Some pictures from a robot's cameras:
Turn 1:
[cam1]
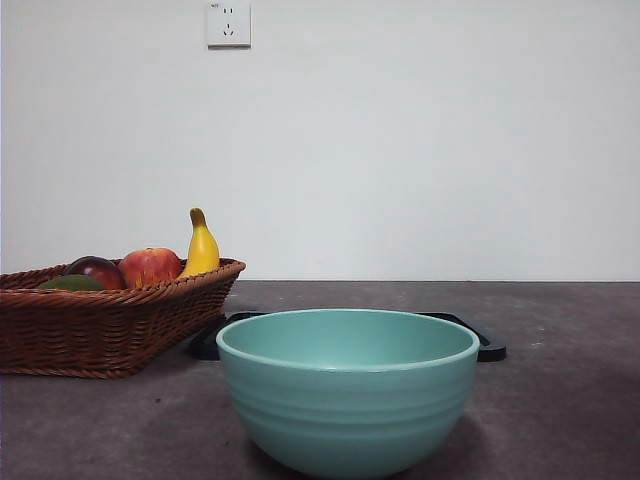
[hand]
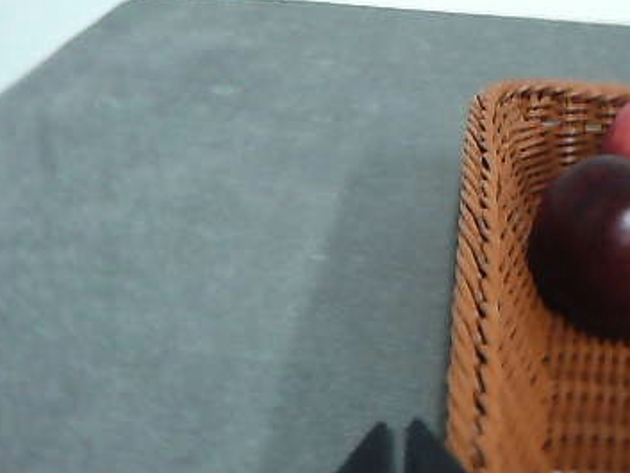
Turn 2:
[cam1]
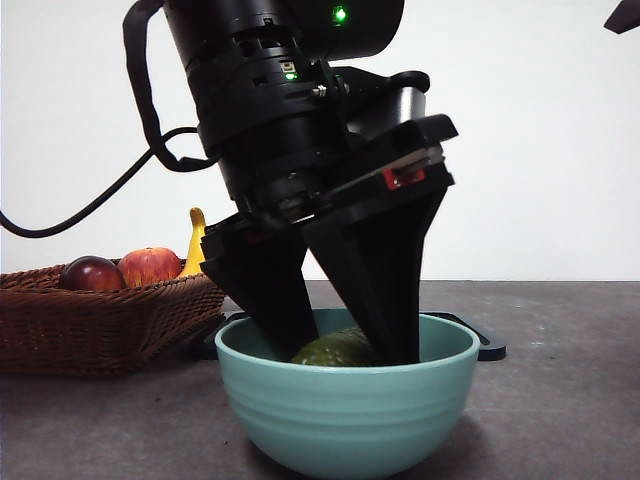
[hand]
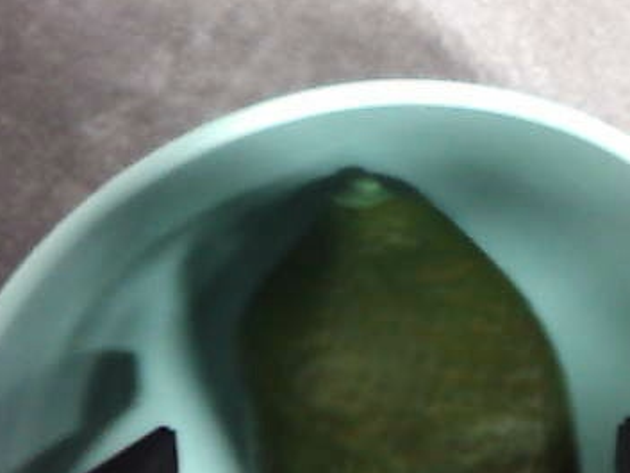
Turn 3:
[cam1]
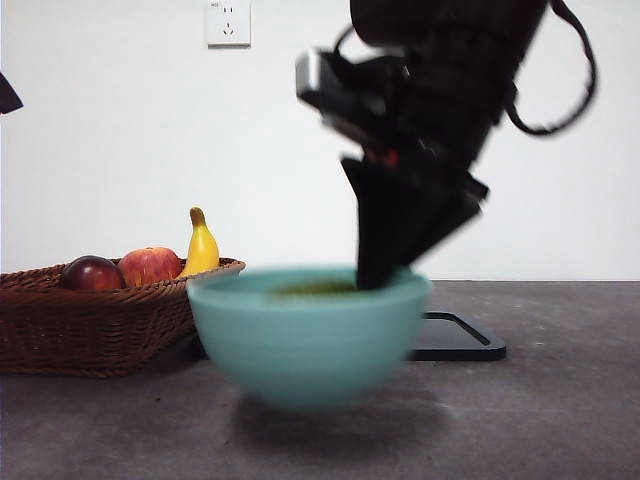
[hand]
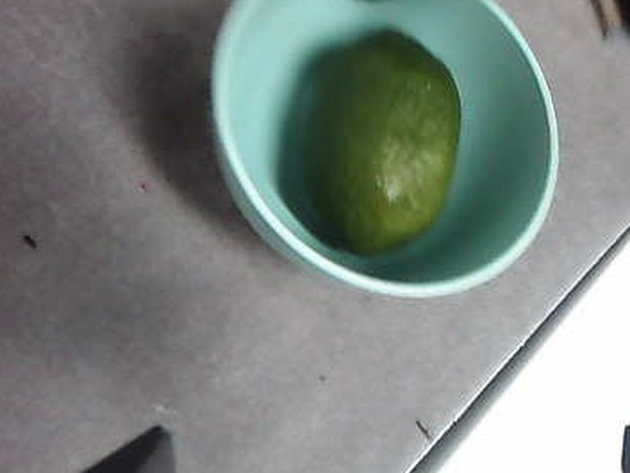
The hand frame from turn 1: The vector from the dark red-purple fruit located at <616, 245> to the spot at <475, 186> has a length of 5.8 cm.
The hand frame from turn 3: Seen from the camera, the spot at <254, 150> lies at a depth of 30.8 cm.
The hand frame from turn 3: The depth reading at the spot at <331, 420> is 30.4 cm.
